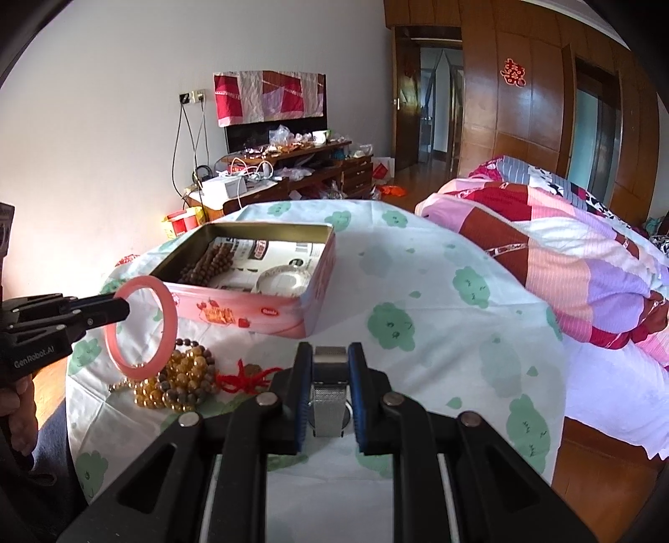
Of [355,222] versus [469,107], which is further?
[469,107]

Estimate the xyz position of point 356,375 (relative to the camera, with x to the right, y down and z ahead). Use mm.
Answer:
(11, 32, 87)

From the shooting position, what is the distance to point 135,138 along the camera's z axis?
3.082 ft

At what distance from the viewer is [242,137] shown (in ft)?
4.489

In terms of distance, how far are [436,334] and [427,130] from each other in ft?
14.614

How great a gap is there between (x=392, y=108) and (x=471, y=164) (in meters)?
1.179

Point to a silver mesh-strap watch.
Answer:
[329,403]

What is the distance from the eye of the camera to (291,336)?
232 millimetres

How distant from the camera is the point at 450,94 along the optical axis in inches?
123.73

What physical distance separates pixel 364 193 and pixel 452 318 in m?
2.025

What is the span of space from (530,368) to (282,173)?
58.77 inches

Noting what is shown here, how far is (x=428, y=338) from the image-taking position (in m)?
0.221

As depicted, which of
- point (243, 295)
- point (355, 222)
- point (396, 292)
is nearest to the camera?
point (243, 295)

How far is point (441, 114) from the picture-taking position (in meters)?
3.546

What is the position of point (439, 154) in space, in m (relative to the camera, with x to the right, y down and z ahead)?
(2.079, -2.391, 3.945)

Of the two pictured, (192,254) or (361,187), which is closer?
(192,254)

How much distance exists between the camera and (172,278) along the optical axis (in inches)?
11.41

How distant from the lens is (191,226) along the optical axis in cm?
124.7
